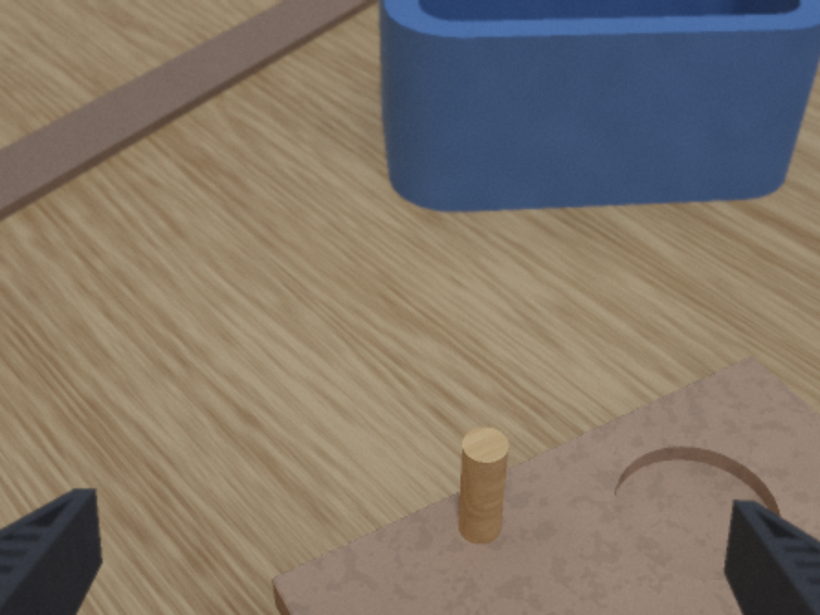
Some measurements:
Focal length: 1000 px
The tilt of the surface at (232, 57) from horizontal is 0 degrees.
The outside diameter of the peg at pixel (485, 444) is 8 mm.
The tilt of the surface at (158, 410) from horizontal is 0 degrees.
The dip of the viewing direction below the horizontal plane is 41 degrees.
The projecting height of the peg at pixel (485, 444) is 24 mm.
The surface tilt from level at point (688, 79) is 90 degrees.
